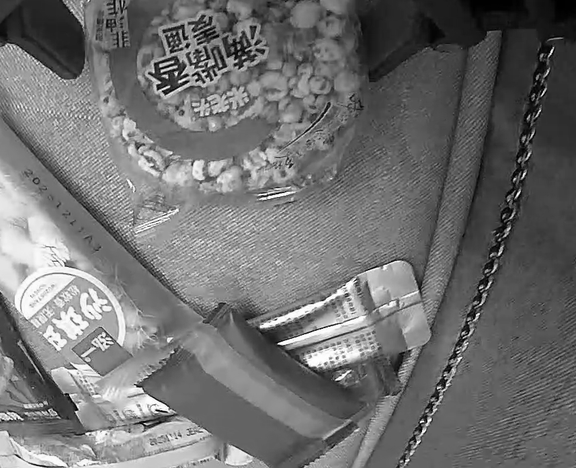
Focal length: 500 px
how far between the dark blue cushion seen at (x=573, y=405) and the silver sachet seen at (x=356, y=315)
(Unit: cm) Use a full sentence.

The Euclidean distance from the dark blue cushion seen at (x=573, y=405) to the silver sachet seen at (x=356, y=315) measures 10.1 cm.

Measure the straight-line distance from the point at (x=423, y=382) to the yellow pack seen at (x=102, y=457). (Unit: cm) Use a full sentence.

The straight-line distance between the point at (x=423, y=382) and the yellow pack seen at (x=102, y=457) is 13.6 cm.

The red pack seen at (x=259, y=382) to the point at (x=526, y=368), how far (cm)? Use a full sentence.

Between the red pack seen at (x=259, y=382) and the point at (x=526, y=368), the distance is 9.8 cm.

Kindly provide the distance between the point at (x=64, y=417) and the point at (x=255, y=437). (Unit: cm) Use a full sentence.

The distance from the point at (x=64, y=417) to the point at (x=255, y=437) is 9.3 cm.

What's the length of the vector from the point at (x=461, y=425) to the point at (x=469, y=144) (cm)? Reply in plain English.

Straight-line distance, the point at (x=461, y=425) to the point at (x=469, y=144): 9.4 cm.

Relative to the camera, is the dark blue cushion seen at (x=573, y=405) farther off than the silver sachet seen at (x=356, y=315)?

No

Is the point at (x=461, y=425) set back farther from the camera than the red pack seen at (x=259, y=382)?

No

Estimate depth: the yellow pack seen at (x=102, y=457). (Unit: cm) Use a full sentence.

The yellow pack seen at (x=102, y=457) sits 18.7 cm from the camera.

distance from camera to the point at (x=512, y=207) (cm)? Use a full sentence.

The estimated depth of the point at (x=512, y=207) from the camera is 14.1 cm.

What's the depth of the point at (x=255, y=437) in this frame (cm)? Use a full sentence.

The camera is separated from the point at (x=255, y=437) by 19.3 cm.

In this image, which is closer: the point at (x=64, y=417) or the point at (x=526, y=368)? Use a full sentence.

Checking the point at (x=64, y=417) against the point at (x=526, y=368), the one with less depth is the point at (x=526, y=368).

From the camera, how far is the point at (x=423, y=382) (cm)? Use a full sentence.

The photo places the point at (x=423, y=382) at a depth of 18.9 cm.

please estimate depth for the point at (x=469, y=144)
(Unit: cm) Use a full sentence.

Seen from the camera, the point at (x=469, y=144) lies at a depth of 16.5 cm.

